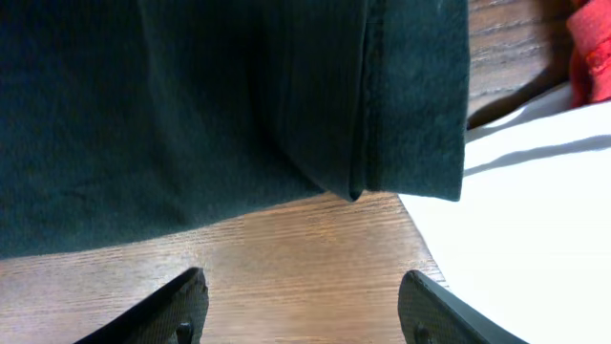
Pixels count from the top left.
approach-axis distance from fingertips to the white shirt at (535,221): 1.2 cm.
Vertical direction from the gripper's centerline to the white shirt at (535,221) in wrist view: Up.
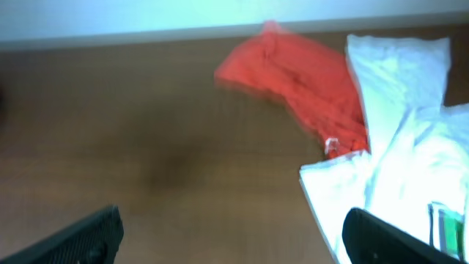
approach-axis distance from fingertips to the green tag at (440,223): 17.3 cm.
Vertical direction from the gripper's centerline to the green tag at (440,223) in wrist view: Down.
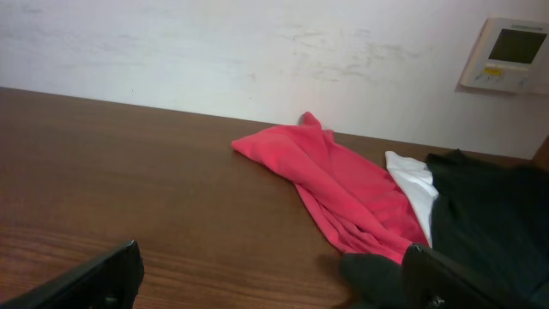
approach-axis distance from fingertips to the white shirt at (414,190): 28.5 cm.
